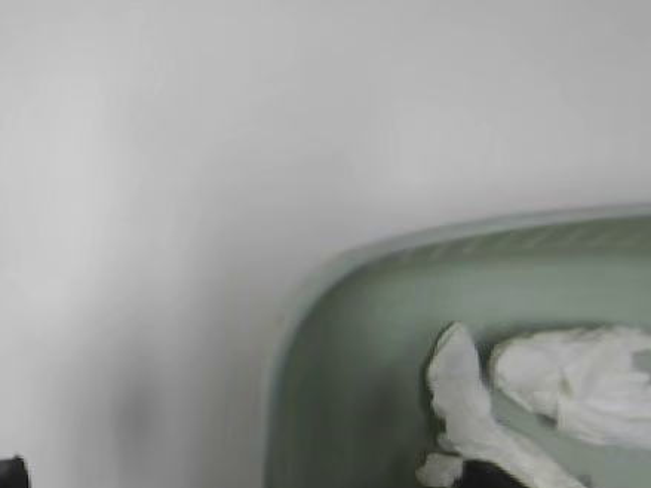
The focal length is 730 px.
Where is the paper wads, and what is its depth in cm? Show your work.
Position in the image: (590, 386)
Endpoints: (585, 441), (594, 327)
Size in pixels = √((594 - 585)² + (441 - 327)²) = 114 px
Actual size ≈ 3.7 cm
Depth = focal length × actual size / size in pixels = 730 × 3.7 / 114 = 23.7 cm
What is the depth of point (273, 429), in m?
0.245
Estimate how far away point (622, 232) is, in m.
0.234
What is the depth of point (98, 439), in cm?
24.6
